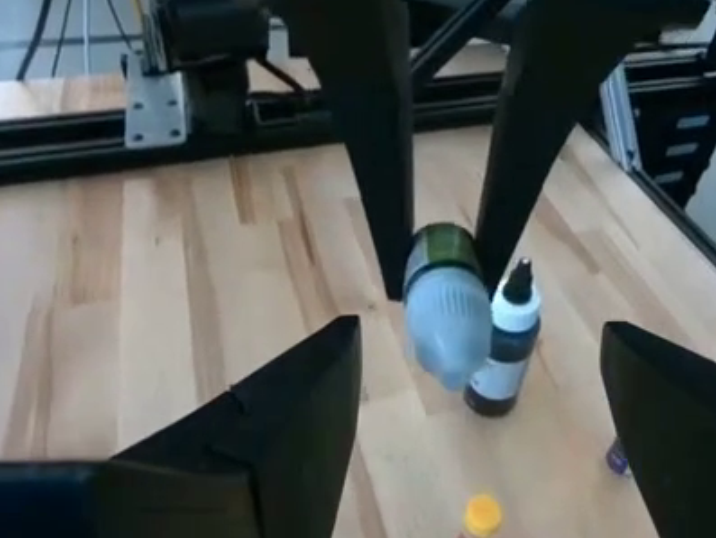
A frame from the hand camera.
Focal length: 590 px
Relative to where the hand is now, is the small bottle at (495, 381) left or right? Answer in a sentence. The side of the gripper that the small bottle at (495, 381) is on is the right.
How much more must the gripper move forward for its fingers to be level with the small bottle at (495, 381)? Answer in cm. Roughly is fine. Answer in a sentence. To be level with the small bottle at (495, 381), the gripper must still advance 19cm.
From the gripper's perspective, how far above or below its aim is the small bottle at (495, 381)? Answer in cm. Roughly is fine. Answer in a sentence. On the wrist cam picture, the small bottle at (495, 381) is away from where the fingers aim, vertically, by 14cm down.
